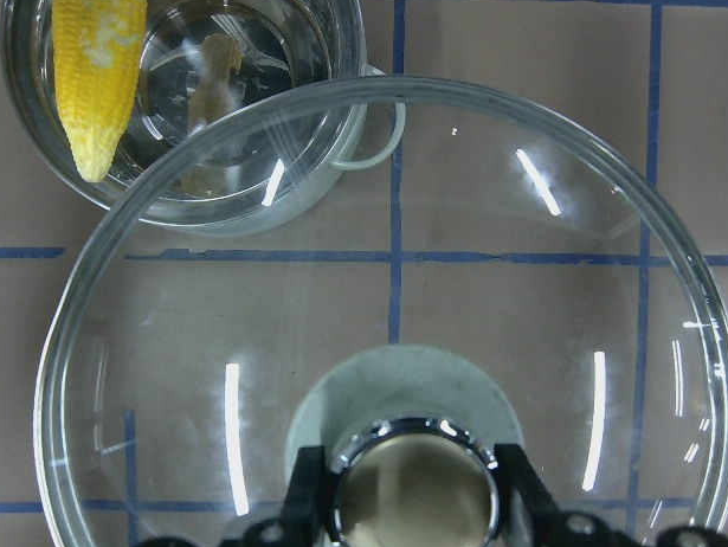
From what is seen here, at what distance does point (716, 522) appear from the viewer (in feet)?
0.64

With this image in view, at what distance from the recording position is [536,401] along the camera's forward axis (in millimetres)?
514

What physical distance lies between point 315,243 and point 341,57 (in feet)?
0.58

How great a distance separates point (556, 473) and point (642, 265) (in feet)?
0.69

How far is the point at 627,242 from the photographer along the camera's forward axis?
507 mm

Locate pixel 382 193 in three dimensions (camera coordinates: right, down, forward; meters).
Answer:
(0.017, -0.072, 0.500)

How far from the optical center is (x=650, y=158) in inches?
19.80

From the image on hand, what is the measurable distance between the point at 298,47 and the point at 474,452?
1.266 feet

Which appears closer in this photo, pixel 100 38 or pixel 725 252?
pixel 100 38

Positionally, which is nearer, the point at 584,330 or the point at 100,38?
the point at 100,38

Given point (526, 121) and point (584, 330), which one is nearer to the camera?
point (526, 121)

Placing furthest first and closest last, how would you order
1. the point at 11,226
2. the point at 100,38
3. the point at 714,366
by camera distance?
the point at 11,226 > the point at 100,38 > the point at 714,366

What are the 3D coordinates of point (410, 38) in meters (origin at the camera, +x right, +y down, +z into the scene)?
(0.041, -0.210, 0.492)

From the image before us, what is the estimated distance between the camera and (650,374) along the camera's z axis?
20.26 inches

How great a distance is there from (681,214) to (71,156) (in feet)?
1.67

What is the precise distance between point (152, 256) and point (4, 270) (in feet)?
0.44

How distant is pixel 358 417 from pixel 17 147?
479mm

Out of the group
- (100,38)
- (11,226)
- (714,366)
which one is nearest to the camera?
(714,366)

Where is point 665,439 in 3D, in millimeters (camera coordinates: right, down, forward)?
(287, 158, 519)

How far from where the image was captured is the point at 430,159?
0.50 meters

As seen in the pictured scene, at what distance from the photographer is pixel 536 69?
19.54 inches

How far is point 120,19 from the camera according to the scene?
1.057ft

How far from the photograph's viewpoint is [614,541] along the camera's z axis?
0.345 feet
